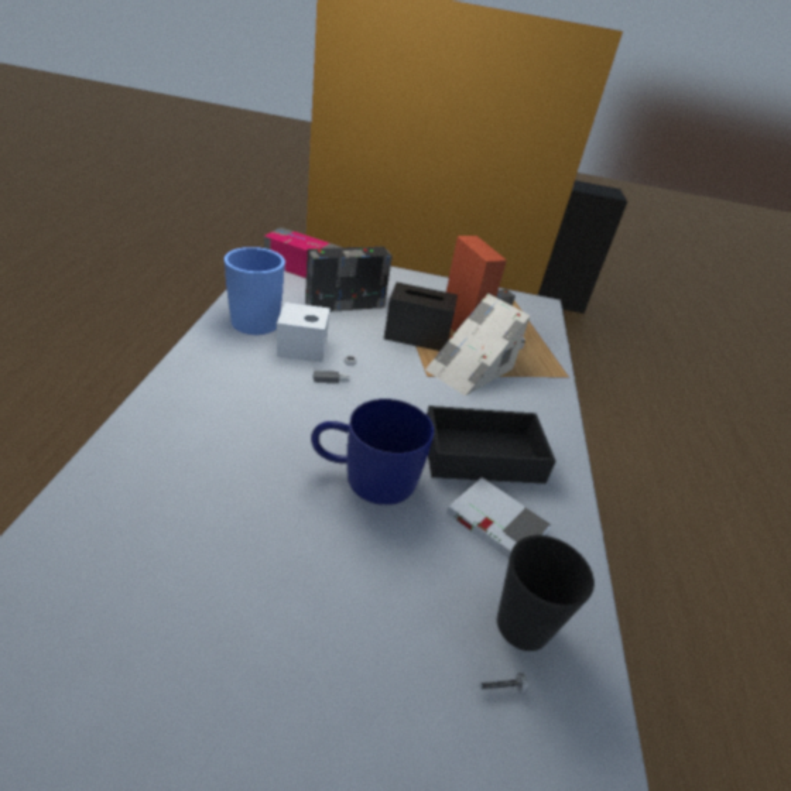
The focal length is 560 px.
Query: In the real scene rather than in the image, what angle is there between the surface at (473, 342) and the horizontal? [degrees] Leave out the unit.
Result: 38
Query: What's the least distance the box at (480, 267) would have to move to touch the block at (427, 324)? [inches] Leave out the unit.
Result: 0.5
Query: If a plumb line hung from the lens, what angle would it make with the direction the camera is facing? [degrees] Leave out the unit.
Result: 53
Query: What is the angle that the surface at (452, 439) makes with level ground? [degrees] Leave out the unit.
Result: 0
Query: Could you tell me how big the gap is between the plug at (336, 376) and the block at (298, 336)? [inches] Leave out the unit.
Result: 1.4
